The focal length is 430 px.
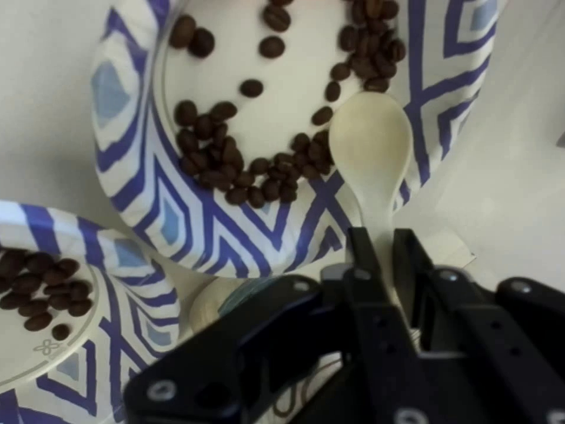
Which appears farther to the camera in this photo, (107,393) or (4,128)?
(107,393)

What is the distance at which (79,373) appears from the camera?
0.204m

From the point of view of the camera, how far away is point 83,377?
0.670ft

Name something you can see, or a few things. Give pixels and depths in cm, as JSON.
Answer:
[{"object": "blue-and-white patterned bowl", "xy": [173, 220], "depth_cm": 15.5}, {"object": "pale cream spoon", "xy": [371, 135], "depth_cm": 18.9}, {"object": "dark brown beans", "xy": [273, 177], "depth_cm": 19.6}]

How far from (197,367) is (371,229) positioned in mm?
99

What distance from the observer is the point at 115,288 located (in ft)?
0.587

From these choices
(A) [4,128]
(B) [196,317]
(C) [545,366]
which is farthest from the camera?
(B) [196,317]

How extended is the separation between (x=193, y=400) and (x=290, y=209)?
0.124m

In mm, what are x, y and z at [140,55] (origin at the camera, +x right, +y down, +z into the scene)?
(-37, -41, 114)

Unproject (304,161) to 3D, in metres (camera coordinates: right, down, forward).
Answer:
(0.010, -0.023, 0.198)

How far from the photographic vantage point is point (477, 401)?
0.081m

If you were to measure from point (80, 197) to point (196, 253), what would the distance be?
0.050 metres

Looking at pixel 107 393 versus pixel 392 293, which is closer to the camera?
pixel 392 293

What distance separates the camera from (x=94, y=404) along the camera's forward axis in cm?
20.7

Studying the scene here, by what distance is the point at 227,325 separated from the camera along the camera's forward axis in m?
0.103

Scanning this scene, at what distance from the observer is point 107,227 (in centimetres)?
18.1

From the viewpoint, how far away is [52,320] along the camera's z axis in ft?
0.627

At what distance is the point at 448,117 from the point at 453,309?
0.346 ft
